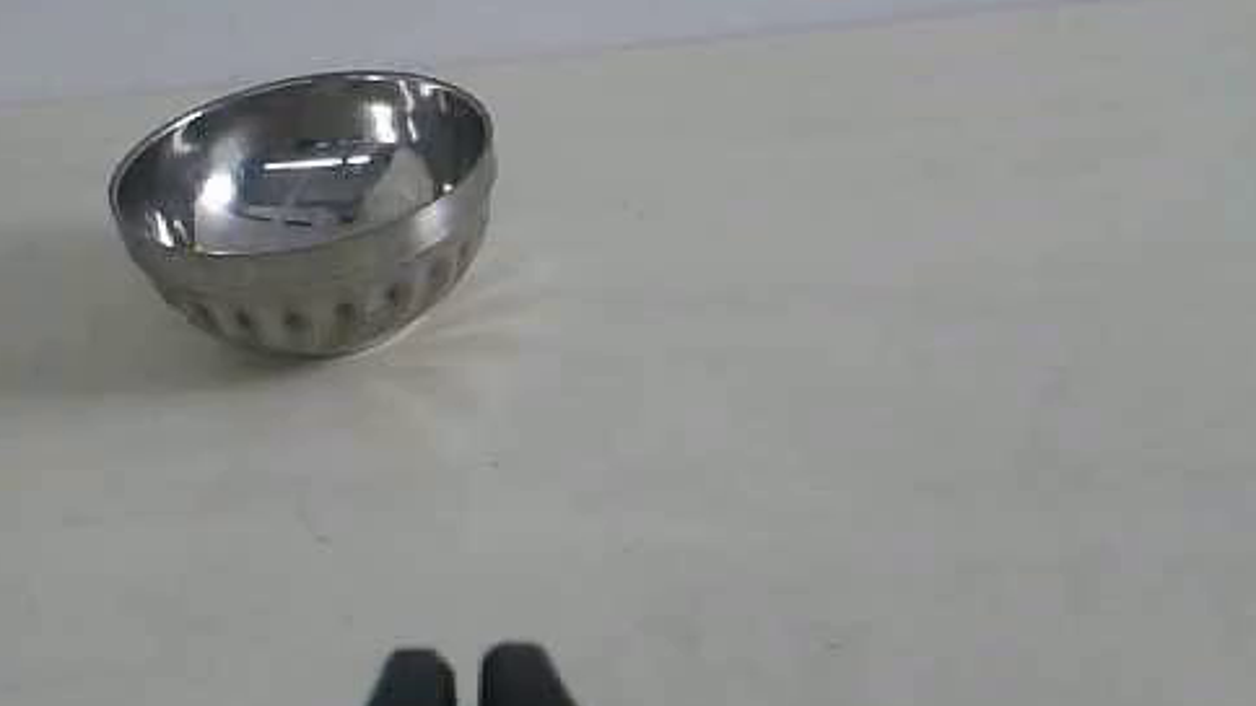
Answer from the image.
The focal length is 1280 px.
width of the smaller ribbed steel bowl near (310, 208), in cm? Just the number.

12.1

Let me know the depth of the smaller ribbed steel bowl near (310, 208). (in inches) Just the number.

18.9

